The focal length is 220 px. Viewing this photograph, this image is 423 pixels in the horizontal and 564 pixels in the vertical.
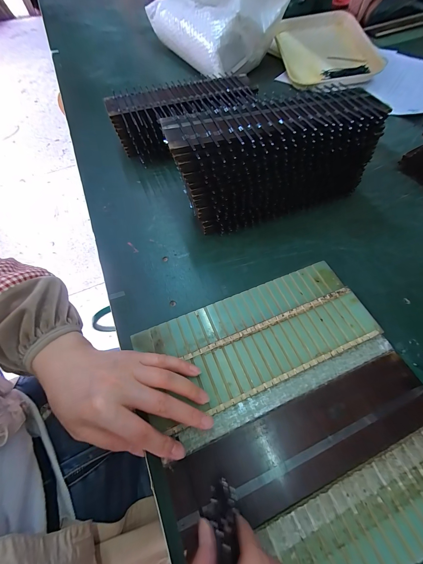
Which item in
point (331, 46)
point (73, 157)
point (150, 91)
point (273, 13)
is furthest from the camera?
point (73, 157)

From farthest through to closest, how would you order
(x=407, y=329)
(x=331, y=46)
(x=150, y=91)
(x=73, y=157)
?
(x=73, y=157)
(x=331, y=46)
(x=150, y=91)
(x=407, y=329)

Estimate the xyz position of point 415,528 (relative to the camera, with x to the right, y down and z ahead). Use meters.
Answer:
(0.167, 0.201, 0.179)

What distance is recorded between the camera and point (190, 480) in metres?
0.20

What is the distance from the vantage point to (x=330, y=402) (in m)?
0.22

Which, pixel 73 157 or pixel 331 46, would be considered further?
pixel 73 157

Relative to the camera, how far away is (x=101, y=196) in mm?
368

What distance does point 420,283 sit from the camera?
0.954ft

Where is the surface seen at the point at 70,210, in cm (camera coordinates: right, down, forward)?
(-86.8, -43.8, 134.4)

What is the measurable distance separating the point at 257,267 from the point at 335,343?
0.13m

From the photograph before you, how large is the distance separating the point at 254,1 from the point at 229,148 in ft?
2.02

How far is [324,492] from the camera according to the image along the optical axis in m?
0.19

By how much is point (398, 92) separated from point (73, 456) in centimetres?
91.2

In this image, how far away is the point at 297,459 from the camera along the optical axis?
7.90 inches

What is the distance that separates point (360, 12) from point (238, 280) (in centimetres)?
99.0

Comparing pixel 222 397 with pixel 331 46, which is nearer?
pixel 222 397

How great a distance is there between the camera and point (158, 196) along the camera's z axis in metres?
0.38

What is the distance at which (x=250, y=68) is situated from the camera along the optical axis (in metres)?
0.57

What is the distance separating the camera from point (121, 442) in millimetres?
188

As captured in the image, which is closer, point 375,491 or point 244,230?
point 375,491

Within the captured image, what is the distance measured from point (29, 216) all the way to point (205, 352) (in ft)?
5.38

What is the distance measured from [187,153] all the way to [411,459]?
1.194 ft

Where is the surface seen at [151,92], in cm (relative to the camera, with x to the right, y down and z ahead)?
(-10.9, -34.7, 40.0)
